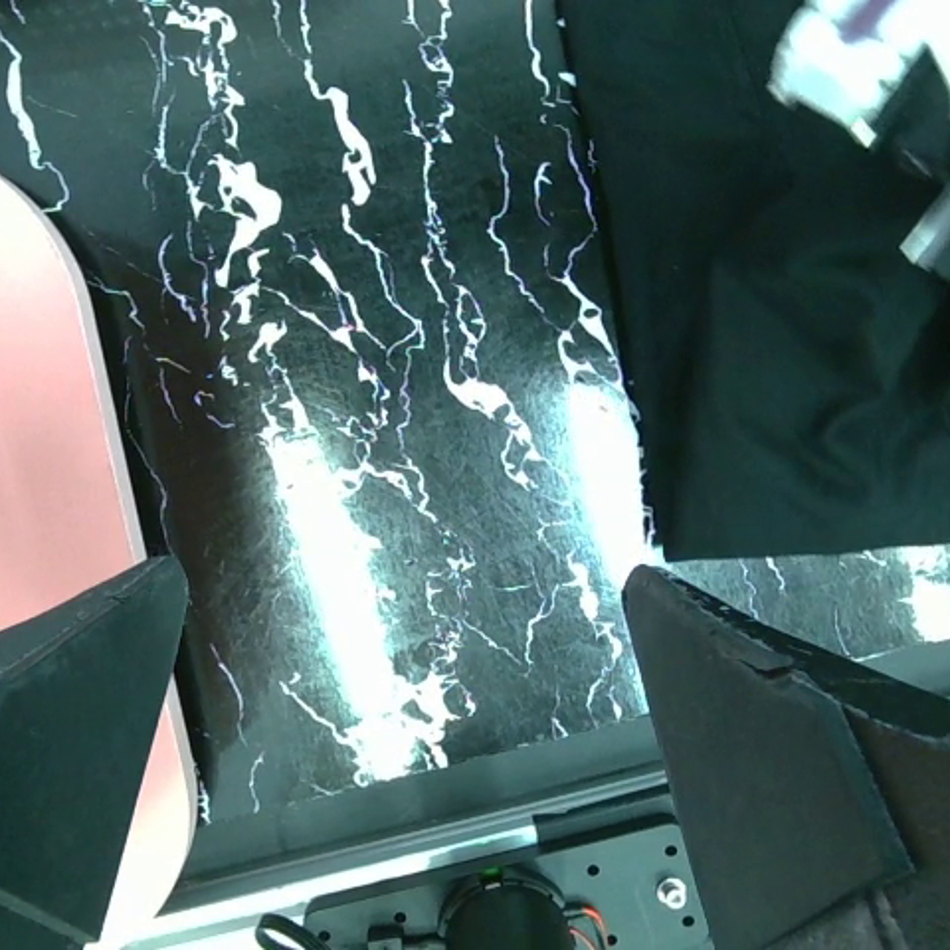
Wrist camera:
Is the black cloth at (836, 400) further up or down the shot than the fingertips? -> up
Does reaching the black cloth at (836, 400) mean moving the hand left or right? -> right
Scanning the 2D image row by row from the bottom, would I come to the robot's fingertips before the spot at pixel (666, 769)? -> no
